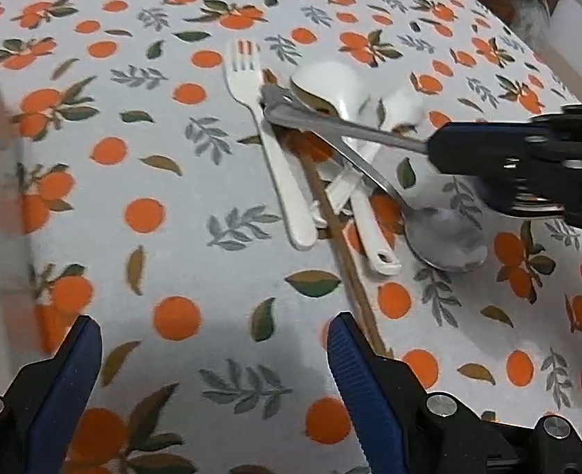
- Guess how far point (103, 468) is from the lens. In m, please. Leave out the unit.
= 0.142
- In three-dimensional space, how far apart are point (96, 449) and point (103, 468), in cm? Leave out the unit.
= 0.9
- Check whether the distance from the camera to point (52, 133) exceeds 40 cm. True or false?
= false
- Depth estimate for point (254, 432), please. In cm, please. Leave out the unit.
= 16.5
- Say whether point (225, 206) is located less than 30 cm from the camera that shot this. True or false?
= true
